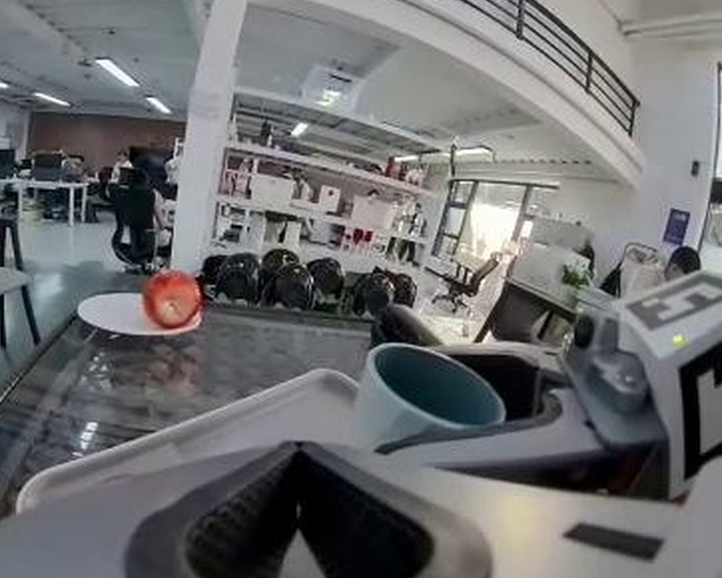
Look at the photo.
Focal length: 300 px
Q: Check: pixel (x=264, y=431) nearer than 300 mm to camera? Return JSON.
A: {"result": true}
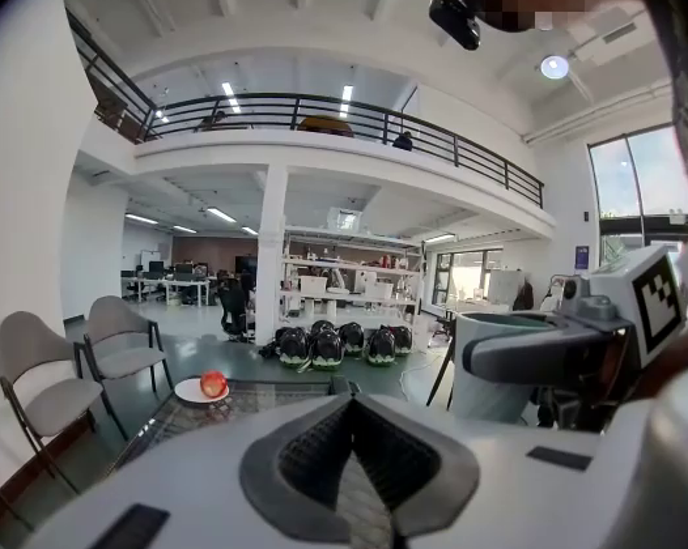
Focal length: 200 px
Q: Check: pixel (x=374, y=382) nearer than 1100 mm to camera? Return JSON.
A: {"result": false}
